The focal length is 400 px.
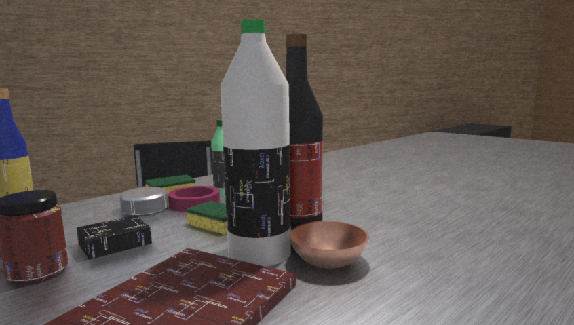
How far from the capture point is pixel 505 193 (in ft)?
2.745

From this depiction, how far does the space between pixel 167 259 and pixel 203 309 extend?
0.135m

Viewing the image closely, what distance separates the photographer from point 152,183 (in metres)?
0.832

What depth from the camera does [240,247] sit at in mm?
520

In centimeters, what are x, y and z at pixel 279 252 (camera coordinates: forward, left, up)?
(52.7, 0.9, -11.9)

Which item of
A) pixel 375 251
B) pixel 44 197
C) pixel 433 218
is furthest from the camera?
pixel 433 218

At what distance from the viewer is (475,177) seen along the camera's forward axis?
3.190ft

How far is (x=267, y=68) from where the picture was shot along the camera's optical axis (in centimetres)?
48.4

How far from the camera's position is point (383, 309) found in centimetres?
41.9

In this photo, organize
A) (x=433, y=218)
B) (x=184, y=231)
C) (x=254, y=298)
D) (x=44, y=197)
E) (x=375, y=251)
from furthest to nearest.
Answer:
(x=433, y=218) → (x=184, y=231) → (x=375, y=251) → (x=44, y=197) → (x=254, y=298)

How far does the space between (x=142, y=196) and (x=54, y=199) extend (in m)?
0.230

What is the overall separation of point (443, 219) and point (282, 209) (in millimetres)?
322

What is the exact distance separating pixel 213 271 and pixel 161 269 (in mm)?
65

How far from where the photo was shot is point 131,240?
580 mm

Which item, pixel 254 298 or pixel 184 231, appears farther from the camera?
pixel 184 231

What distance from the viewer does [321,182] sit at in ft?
1.963

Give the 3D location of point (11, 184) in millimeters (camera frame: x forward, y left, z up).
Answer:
(673, 465, -37)

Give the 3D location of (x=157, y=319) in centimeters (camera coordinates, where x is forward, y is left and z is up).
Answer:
(38.2, 12.5, -15.0)

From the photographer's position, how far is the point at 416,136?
5.574 ft

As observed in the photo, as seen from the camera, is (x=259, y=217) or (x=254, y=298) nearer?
(x=254, y=298)

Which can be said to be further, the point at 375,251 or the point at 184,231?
the point at 184,231

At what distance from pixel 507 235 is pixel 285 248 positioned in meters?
0.350

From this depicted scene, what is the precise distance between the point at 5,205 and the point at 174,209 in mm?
316
